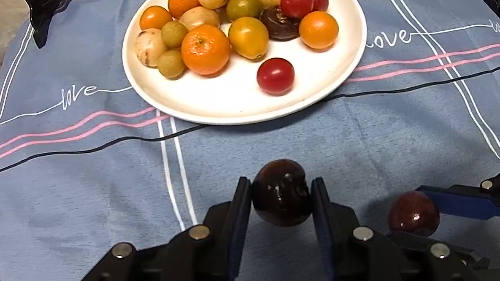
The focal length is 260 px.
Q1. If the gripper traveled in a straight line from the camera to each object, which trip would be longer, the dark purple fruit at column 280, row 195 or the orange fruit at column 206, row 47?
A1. The orange fruit.

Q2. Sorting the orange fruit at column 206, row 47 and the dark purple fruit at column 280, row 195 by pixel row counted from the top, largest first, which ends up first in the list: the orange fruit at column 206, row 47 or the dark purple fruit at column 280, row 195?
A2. The dark purple fruit.

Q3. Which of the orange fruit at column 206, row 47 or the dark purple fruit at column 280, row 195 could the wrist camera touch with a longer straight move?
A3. The orange fruit.

